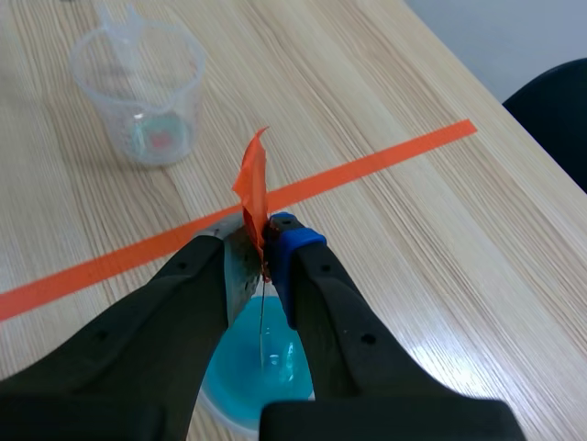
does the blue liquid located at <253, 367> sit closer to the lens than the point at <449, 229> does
Yes
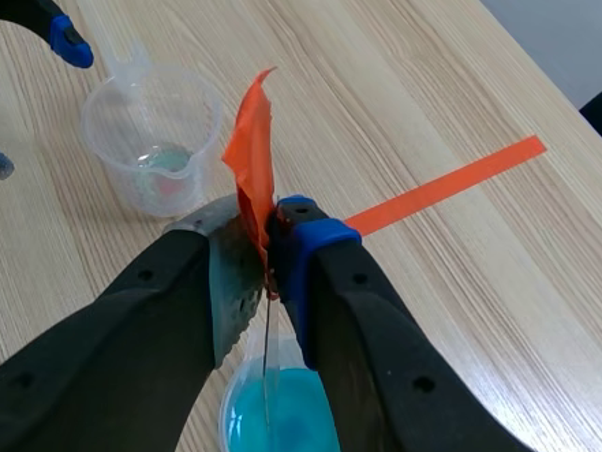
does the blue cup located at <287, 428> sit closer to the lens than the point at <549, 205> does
Yes
